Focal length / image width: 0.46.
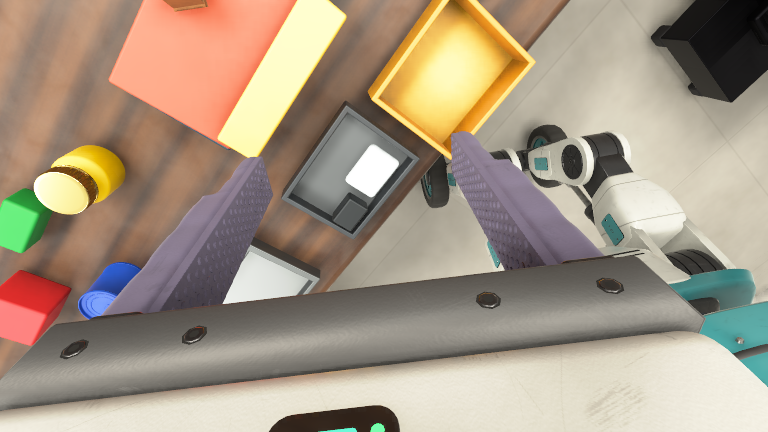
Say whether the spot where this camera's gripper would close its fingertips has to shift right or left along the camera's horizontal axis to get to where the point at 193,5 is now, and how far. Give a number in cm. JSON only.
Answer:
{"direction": "left", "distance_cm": 14.5}

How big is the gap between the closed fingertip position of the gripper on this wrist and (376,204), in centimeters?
26.8

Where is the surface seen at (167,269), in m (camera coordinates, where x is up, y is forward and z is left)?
(-0.016, 0.113, 0.066)

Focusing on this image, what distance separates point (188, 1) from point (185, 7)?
1.2 cm

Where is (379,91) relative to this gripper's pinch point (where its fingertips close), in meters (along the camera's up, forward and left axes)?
(0.101, 0.180, -0.009)

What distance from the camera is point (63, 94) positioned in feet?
1.275

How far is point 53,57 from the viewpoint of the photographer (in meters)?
0.372

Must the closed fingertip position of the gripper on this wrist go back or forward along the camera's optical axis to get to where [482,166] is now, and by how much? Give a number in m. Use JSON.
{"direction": "back", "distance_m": 0.049}

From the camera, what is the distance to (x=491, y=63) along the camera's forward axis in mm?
426

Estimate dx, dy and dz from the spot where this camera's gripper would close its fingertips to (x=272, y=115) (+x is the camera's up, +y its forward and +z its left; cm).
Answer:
(6.5, 13.9, 9.0)

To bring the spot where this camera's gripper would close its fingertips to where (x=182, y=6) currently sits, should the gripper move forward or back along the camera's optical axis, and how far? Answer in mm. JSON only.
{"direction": "forward", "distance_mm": 100}

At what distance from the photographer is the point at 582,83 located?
1.244 m

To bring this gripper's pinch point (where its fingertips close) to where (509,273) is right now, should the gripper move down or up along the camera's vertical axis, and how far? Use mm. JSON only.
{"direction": "down", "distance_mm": 41}

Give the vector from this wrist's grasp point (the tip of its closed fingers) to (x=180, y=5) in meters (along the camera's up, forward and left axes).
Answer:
(0.144, 0.098, 0.153)

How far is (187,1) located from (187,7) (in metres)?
0.011

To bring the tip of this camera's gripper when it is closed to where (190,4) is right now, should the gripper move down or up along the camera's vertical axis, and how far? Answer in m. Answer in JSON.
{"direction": "up", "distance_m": 0.146}

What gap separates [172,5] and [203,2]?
24mm

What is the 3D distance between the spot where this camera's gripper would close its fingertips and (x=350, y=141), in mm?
249

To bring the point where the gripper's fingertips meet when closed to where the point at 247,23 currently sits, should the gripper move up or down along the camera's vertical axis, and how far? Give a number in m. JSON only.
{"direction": "up", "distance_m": 0.140}

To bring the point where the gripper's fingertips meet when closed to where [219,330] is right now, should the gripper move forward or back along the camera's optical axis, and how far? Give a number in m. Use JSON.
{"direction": "back", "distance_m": 0.132}
